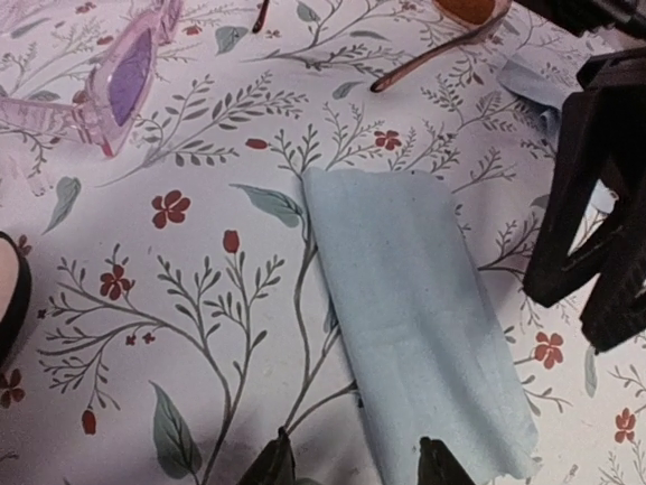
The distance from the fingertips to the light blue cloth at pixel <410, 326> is 5.7 centimeters.
